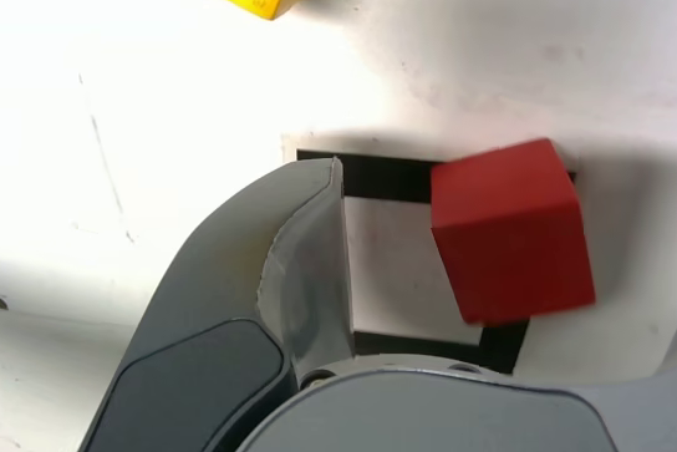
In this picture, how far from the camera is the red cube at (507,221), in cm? 13.3 centimetres
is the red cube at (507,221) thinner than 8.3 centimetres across yes
